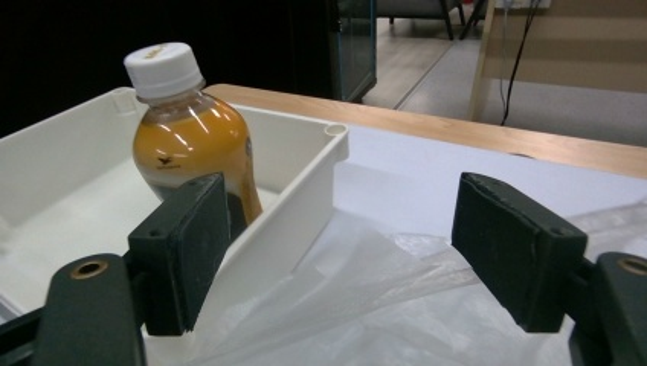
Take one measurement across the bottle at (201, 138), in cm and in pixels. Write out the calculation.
True size ~ 5.6 cm
Opposite edges: (133, 149), (248, 131)
Size in the image = sqrt((248 - 133)**2 + (149 - 131)**2) = 116 px
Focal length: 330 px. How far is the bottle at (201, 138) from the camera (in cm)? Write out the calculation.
Depth = focal length * true size / size in the image = 330 * 5.6 / 116 = 15.9 cm
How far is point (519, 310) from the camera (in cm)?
7.5
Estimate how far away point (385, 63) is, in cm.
263.4
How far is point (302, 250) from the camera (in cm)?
25.7
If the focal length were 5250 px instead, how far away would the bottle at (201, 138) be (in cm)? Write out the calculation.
Depth = focal length * true size / size in the image = 5250 * 5.6 / 116 = 253.4 cm
